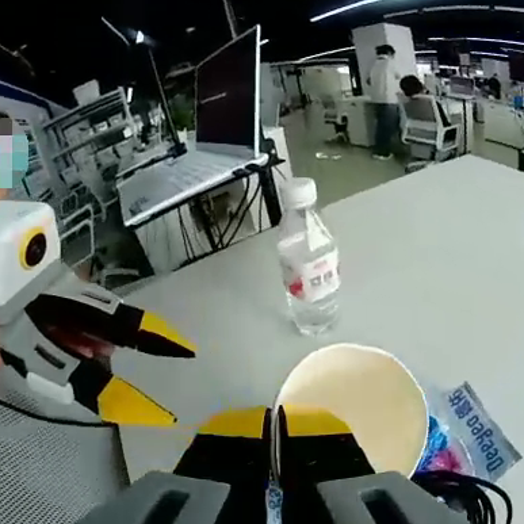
Pulled directly away from the camera, would the paper cup lead the way ahead of the bottle at (305,245)?
no
If the laptop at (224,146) is towed to the left on screen, is it being pulled toward the paper cup?
no
If this picture were rotated 90 degrees clockwise, which of the bottle at (305,245) or the paper cup would be further left?
the paper cup
Which side edge, left or right, would the paper cup leave the frame through if it took the longest horizontal path out?
left
With only the camera's flash as light, would the bottle at (305,245) receive more flash light than the laptop?
yes
Looking from the bottom of the picture upward, is the bottle at (305,245) seen earlier than the laptop?
yes
